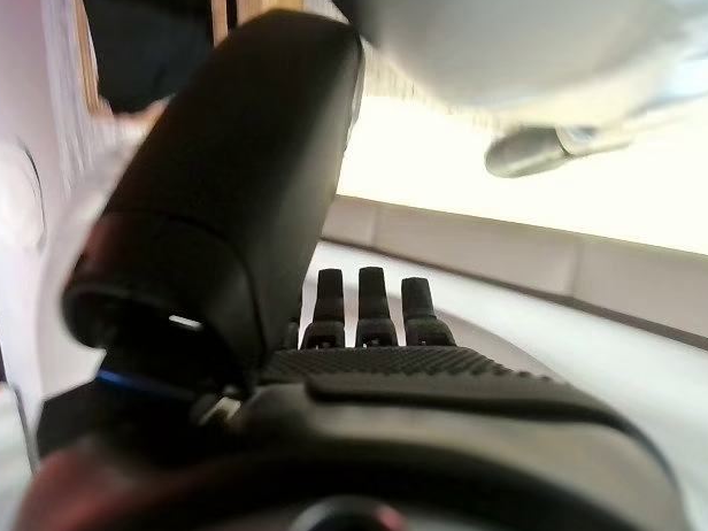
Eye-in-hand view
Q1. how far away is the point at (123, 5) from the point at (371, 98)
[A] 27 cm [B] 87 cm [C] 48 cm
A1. [C]

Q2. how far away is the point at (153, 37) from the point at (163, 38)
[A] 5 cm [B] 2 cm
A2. [B]

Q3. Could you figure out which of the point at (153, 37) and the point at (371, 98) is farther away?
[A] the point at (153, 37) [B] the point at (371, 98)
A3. [B]

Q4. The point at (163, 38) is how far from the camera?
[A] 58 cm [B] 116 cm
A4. [A]

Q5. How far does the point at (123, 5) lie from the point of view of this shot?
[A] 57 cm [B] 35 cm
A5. [A]

